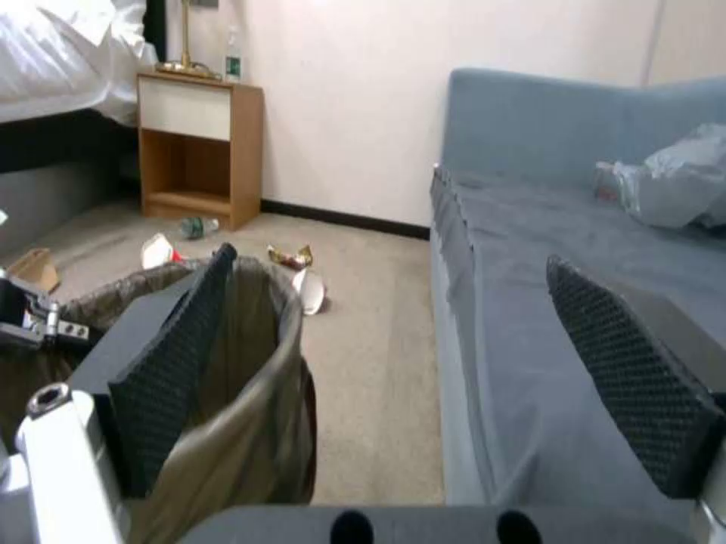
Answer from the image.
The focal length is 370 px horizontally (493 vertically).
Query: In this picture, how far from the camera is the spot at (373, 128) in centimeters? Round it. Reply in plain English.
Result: 155 centimeters.
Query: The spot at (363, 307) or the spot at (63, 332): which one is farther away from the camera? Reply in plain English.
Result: The spot at (363, 307) is farther.
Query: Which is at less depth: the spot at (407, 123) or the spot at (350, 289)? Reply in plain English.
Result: The nearer one is the spot at (350, 289).
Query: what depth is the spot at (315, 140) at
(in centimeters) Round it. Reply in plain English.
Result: Estimated at 158 centimeters.
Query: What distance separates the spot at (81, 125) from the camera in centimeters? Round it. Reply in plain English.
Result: The spot at (81, 125) sits about 118 centimeters away.
